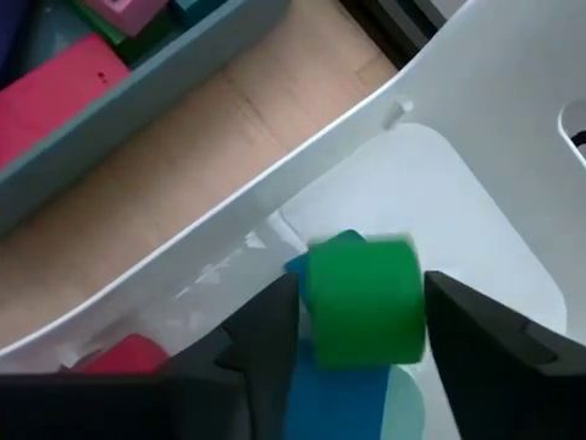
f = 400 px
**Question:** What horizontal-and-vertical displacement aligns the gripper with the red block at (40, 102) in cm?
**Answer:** 10.3 centimeters to the left, 4.8 centimeters up.

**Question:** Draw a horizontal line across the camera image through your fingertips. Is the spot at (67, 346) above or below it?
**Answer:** Below.

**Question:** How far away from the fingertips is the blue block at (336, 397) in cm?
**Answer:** 3.4 centimeters.

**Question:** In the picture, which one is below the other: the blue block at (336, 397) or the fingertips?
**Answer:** The blue block at (336, 397).

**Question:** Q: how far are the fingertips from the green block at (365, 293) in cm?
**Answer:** 1.5 centimeters.

